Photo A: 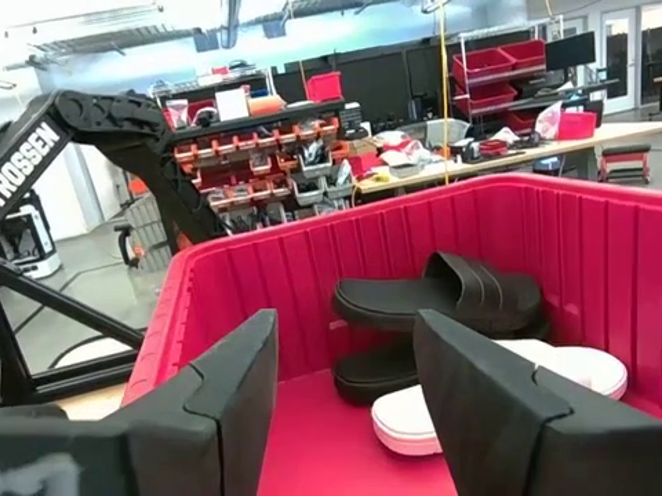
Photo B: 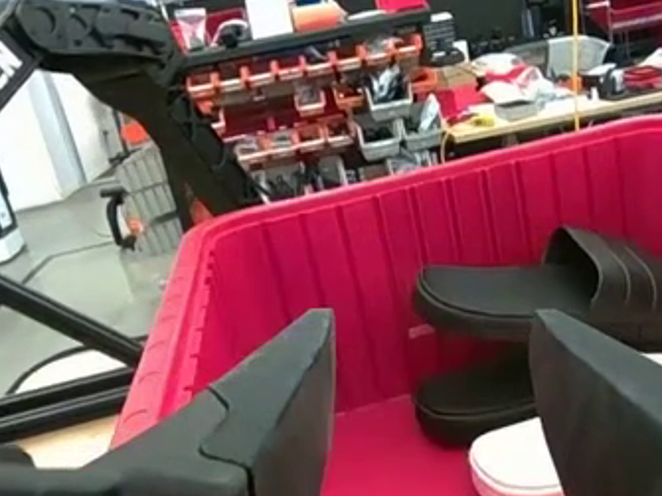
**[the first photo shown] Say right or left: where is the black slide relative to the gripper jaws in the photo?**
right

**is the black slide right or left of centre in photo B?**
right

